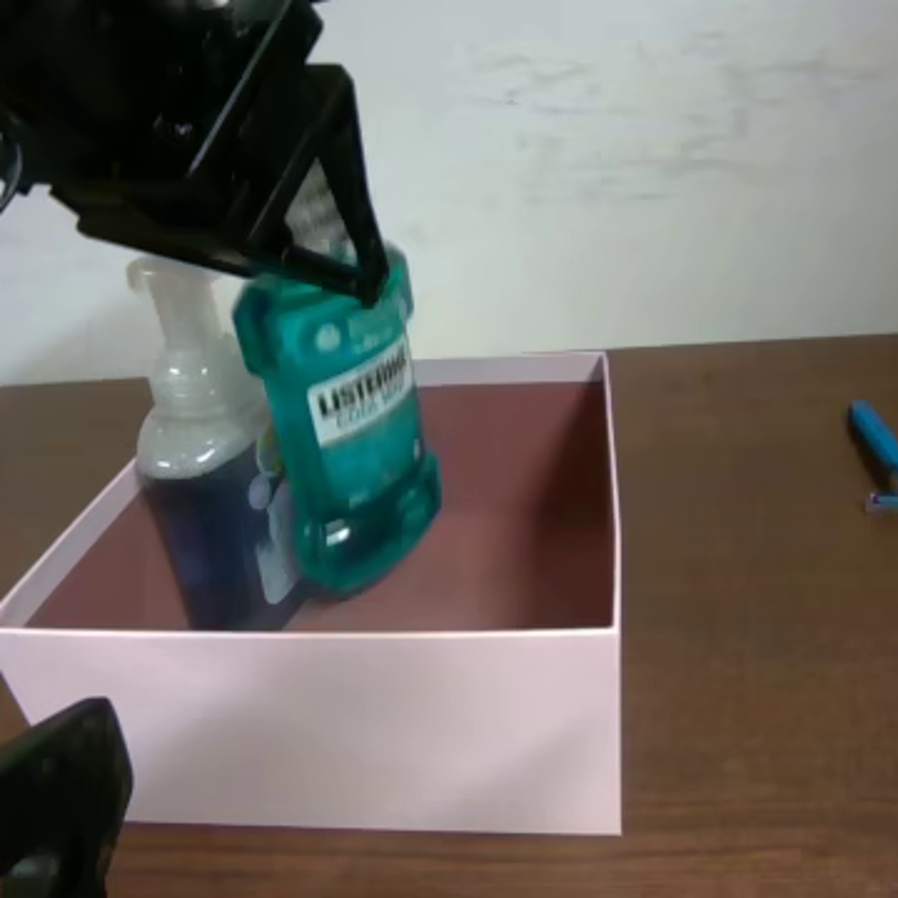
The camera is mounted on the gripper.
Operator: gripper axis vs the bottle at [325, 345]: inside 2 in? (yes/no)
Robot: no
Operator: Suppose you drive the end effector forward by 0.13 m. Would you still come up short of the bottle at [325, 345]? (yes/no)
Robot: yes
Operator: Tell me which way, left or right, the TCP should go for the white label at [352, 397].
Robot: The white label at [352, 397]? left.
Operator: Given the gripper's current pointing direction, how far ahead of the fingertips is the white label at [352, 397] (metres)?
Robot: Still 0.211 m.
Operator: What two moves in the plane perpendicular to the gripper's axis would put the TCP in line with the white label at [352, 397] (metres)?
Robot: You'd move 0.062 m to the left and 0.038 m down.
